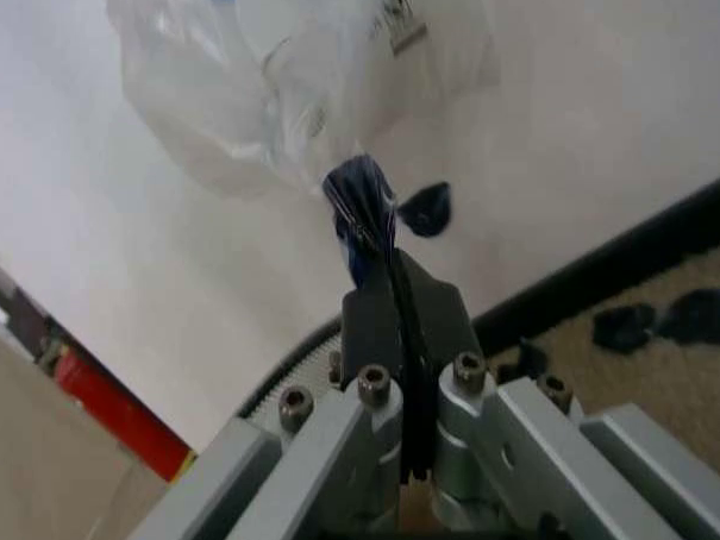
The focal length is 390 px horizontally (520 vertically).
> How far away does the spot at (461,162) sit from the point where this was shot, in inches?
About 16.2 inches.
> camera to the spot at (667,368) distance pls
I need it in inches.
The spot at (667,368) sits about 14.1 inches away.
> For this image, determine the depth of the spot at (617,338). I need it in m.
I'd estimate 0.405 meters.
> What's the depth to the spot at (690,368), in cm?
It's about 34.4 centimeters away.
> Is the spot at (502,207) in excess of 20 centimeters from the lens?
Yep
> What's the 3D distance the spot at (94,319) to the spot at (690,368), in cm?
approx 93.1 centimeters
